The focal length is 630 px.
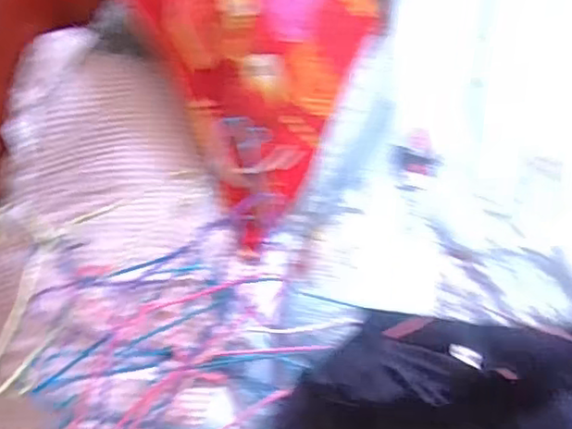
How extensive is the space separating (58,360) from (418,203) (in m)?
0.599

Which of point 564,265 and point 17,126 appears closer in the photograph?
point 17,126

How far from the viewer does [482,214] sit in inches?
40.70

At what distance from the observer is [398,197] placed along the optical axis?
3.305 ft

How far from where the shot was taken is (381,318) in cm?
89.9

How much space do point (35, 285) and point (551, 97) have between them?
84.6 centimetres

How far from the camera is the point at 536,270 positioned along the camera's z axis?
0.976 m

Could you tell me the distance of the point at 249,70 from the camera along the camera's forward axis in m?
0.900

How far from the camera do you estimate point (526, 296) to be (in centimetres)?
95.7

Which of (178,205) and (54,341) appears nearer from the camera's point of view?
(54,341)

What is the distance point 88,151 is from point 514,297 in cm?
66.1

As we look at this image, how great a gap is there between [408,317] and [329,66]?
38.7cm

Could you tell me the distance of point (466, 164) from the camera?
3.497 feet

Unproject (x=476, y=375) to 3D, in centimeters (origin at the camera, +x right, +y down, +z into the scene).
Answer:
(26.7, 22.8, 89.2)

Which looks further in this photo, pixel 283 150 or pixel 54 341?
pixel 283 150

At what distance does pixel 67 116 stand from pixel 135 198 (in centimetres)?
15.7

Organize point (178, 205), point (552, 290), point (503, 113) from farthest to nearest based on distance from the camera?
point (503, 113) → point (552, 290) → point (178, 205)

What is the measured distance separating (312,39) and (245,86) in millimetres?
136

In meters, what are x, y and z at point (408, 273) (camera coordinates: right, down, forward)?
(0.182, 0.089, 0.955)

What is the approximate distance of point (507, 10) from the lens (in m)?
1.202

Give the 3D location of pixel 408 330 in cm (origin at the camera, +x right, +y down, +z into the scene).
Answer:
(17.3, 16.6, 89.9)

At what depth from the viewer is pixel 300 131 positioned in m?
0.920

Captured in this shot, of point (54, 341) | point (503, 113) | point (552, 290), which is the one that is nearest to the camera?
point (54, 341)
